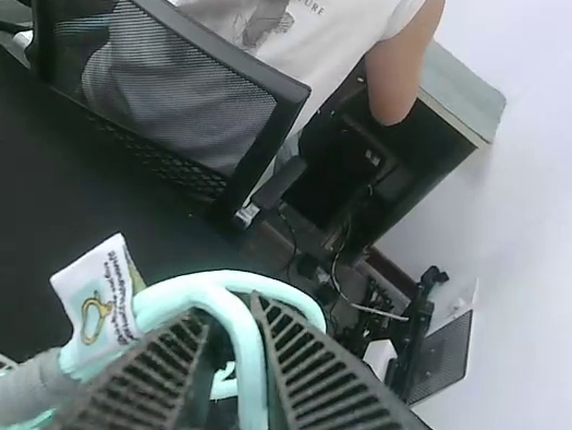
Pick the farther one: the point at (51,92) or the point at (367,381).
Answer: point at (51,92)
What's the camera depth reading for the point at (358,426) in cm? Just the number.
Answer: 8
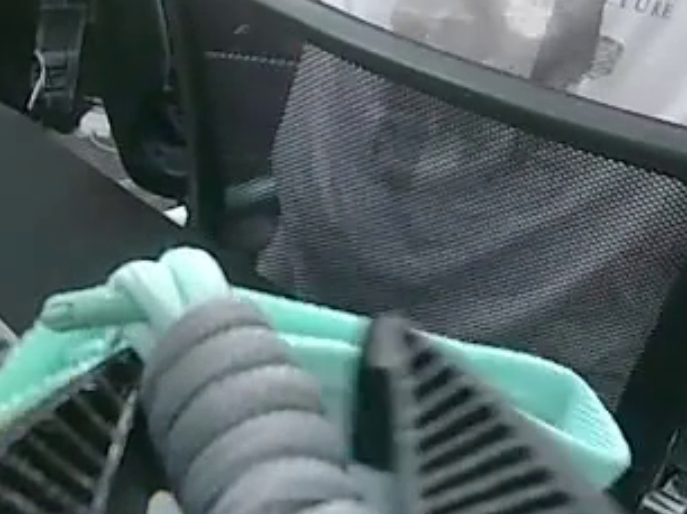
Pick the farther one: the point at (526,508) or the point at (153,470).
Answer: point at (153,470)
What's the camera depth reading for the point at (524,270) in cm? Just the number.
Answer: 63
